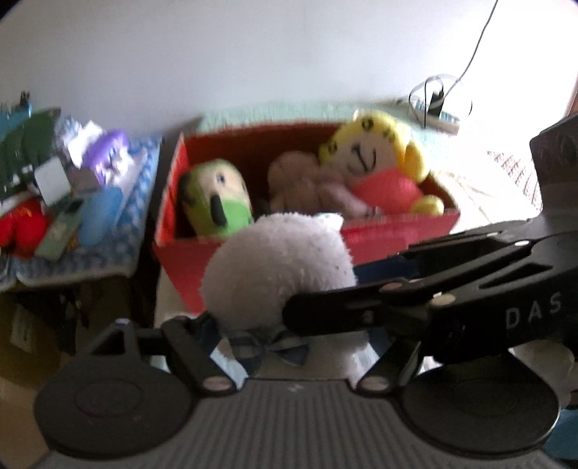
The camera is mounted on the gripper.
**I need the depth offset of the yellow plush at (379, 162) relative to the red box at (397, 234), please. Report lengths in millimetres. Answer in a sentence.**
Behind the red box at (397, 234), at a greater camera distance, sits the yellow plush at (379, 162), by 42 mm.

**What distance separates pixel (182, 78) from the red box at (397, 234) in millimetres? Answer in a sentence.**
Between pixel (182, 78) and the red box at (397, 234), the distance is 638 mm.

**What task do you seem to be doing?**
Putting plush toys into a box, or taking them out.

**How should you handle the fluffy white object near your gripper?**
Close the gripper gently around its soft body and lift it slowly so it isn't squashed or dropped.

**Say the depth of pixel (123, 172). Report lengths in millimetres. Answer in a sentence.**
In this image, the depth of pixel (123, 172) is roughly 462 mm.

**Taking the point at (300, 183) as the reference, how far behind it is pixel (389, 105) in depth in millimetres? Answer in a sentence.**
The extra depth of pixel (389, 105) over the point at (300, 183) is 409 mm.

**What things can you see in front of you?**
I can see a red box of plush toys, a fluffy white plush in front of it, a pile of assorted items on a blue patterned cloth, and a white power strip at the back.

